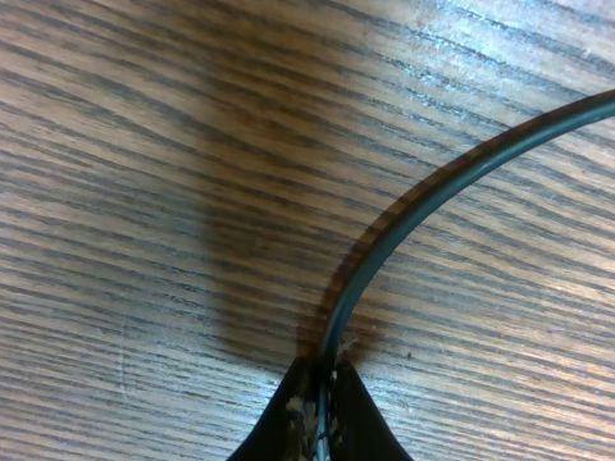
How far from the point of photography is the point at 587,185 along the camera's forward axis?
80 mm

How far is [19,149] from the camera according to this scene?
0.270 ft

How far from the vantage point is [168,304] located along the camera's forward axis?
92 millimetres

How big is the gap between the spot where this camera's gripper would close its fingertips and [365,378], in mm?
10

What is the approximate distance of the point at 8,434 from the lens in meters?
0.105

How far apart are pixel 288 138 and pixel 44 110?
0.046 meters

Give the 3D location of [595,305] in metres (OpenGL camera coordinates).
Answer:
(0.063, -0.017, -0.088)

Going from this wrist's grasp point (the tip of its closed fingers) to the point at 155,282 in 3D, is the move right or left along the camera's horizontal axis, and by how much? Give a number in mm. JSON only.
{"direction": "left", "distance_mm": 36}

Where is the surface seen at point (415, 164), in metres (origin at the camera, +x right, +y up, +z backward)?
(0.021, 0.013, -0.080)

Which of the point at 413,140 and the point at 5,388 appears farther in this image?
the point at 5,388

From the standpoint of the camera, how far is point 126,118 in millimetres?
79

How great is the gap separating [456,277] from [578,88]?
43mm

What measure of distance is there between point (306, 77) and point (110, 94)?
0.119 feet

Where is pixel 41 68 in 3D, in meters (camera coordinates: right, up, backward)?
(-0.048, 0.029, -0.077)

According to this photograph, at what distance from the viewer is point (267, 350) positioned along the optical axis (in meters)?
0.094

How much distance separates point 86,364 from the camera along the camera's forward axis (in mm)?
98

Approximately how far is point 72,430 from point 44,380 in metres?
0.015

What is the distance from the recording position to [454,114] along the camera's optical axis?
7.6cm

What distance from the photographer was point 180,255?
0.088 metres

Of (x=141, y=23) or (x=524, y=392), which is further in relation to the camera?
(x=524, y=392)

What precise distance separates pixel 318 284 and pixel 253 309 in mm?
15

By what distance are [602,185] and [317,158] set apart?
0.057 meters

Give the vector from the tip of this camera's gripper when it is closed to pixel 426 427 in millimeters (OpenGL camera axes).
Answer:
(25, -14, -5)
